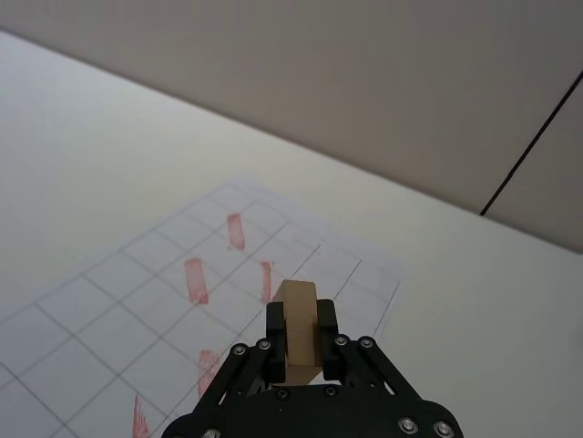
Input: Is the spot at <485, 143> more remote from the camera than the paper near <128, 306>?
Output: Yes
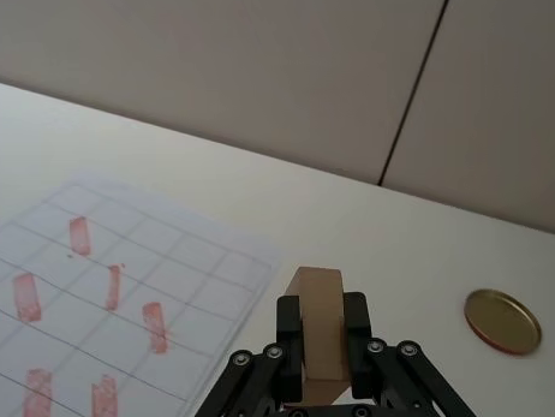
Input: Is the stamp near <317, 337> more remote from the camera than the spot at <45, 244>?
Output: No
